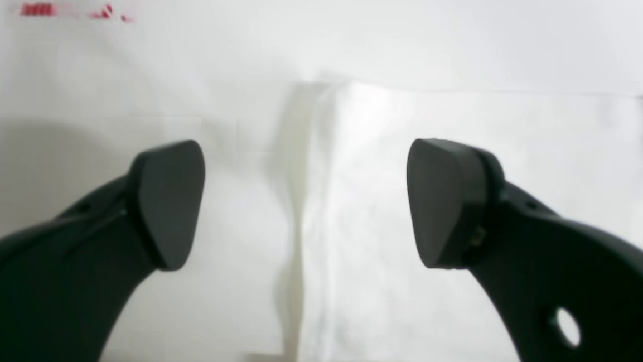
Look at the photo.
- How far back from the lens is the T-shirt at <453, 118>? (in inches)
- 7.4 in
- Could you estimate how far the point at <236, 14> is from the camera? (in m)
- 0.182 m
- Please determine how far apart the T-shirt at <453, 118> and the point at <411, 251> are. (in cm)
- 8.6 cm
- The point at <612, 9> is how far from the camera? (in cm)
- 18.6 cm
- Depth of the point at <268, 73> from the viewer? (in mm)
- 184 mm
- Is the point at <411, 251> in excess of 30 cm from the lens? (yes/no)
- no
